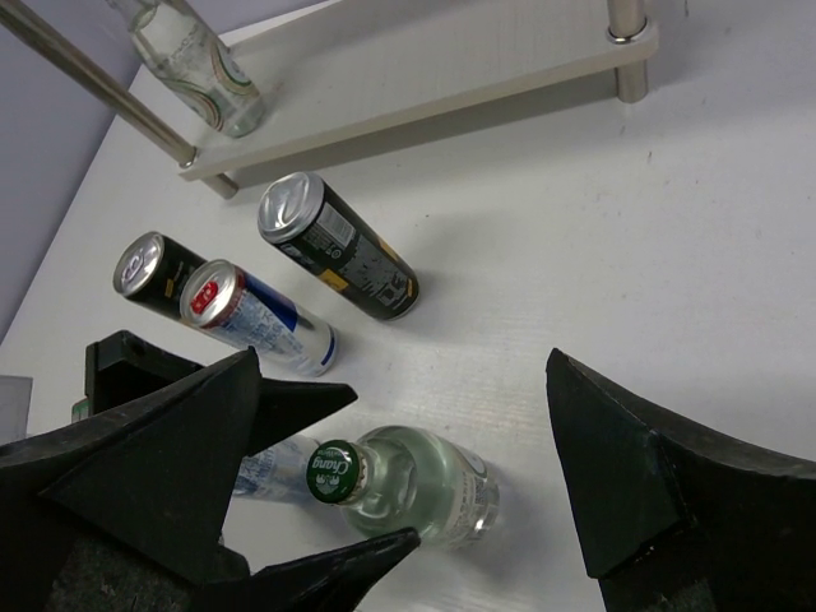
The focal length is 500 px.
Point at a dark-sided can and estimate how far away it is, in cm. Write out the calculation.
Pixel: (154, 268)
Edges: (142, 305), (171, 239)
Span in pixels = sqrt((171 - 142)^2 + (305 - 239)^2) = 72 px
Real span: about 5.5 cm
Depth = focal length * real span / span in pixels = 500 * 5.5 / 72 = 38.2 cm
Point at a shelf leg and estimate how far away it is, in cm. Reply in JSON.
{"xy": [635, 75], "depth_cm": 39.9}
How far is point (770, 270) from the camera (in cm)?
32.8
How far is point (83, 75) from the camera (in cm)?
45.0
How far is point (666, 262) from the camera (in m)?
0.359
